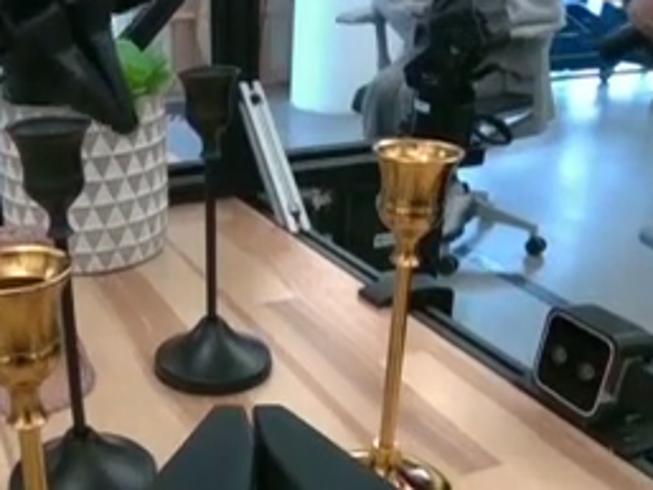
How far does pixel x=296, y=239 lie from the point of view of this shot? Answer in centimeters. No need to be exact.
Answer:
About 69 cm
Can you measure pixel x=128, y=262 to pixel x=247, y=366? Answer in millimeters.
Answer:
About 197 mm
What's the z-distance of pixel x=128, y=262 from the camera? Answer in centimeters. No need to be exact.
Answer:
About 62 cm
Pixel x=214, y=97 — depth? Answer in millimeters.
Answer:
About 434 mm
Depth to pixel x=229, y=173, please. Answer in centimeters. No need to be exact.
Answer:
About 79 cm
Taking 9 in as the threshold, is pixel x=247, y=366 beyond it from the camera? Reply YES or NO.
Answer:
YES
